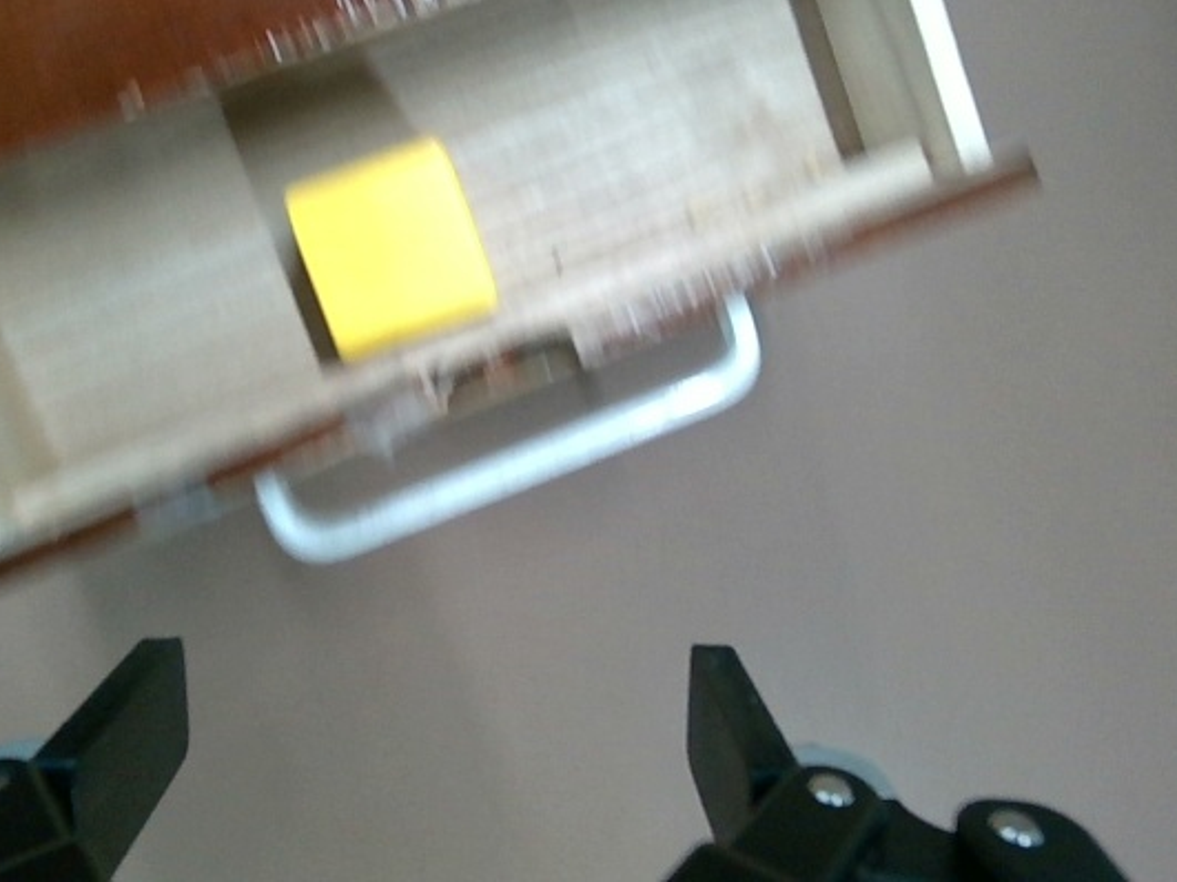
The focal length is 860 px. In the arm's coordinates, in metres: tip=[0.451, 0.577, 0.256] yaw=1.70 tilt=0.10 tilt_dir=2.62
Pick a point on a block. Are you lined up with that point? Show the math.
Block: pixel (391, 247)
Going straight down, the gripper lands at: (443, 508)
Error right in the picture ≈ -0.014 m
Error up in the picture ≈ 0.089 m
Picture right, in the arm's axes = (cos(yaw), sin(yaw)) = (cos(1.70), sin(1.70)) = (-0.129, 0.992)
Picture up, in the arm's axes = (-sin(yaw), cos(yaw)) = (-0.992, -0.129)
Move = error right · picture right + error up · picture up = -0.014 · (-0.129, 0.992) + 0.089 · (-0.992, -0.129) = (-0.086, -0.025) m
Target = tip + move = (0.451, 0.577) + (-0.086, -0.025) = (0.365, 0.552) m
Distance to move = √((-0.086)² + (-0.025)²) = 0.090 m
Lined up (within 0.02 m)? 0.090 ≥ 0.02, so no
